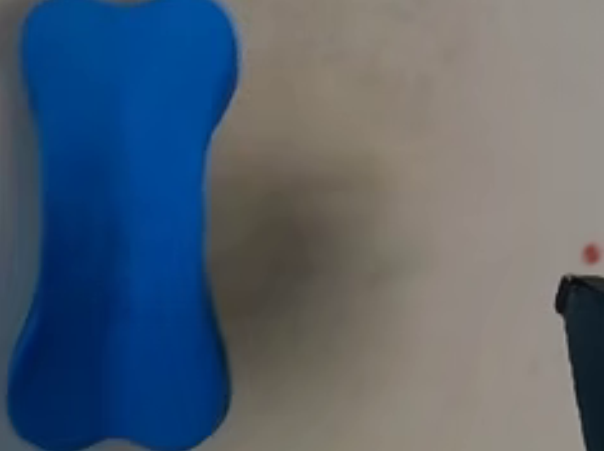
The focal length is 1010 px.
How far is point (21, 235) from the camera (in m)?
0.158
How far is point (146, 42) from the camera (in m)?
0.150
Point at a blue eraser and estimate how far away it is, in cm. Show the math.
Location: (128, 217)
Edge pixels: (116, 438), (129, 0)
Size in the image = sqrt((129 - 116)^2 + (438 - 0)^2) = 438 px
Physical size: about 6.7 cm
Distance from the camera = focal length * physical size / size in the image = 1010 * 6.7 / 438 = 15.4 cm
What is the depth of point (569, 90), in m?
0.163
